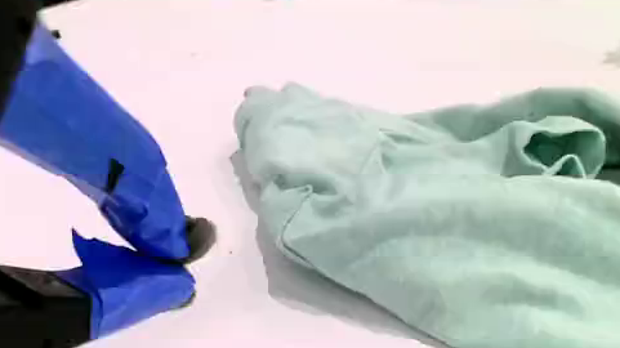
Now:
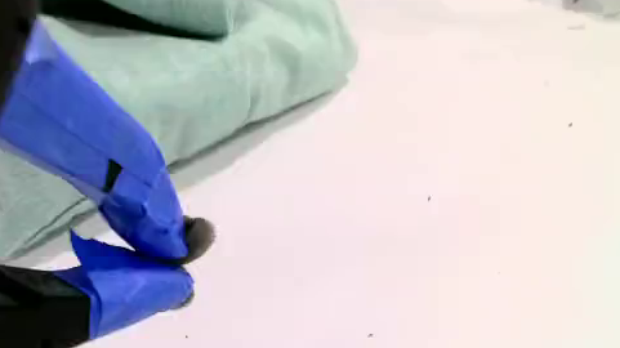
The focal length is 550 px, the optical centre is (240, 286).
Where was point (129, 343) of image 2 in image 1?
out of view
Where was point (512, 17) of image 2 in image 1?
out of view
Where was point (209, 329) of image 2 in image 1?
out of view
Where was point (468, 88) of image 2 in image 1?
out of view
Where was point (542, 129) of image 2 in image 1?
out of view
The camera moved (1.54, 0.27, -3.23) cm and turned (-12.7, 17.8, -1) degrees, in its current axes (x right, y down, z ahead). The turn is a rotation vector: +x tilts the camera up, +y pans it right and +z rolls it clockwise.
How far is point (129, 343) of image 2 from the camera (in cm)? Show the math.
Same point in image 1: out of view, so can't triangulate
Depth: about 16.9 cm
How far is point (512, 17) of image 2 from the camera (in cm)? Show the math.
Same point in image 1: out of view, so can't triangulate
Depth: about 39.2 cm
